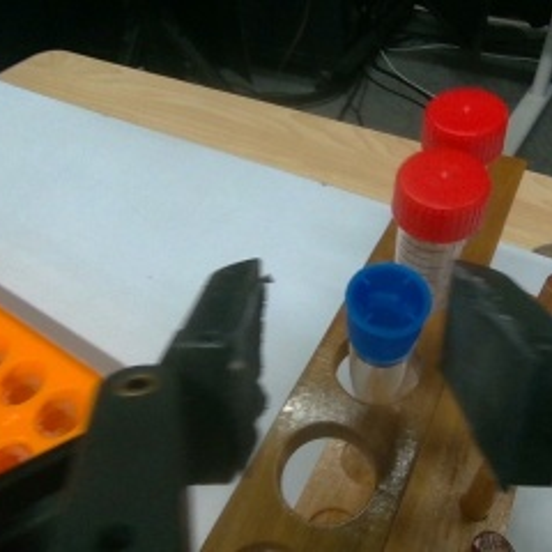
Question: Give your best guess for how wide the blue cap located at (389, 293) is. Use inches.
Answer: 0.6

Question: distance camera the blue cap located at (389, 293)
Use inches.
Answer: 3.8

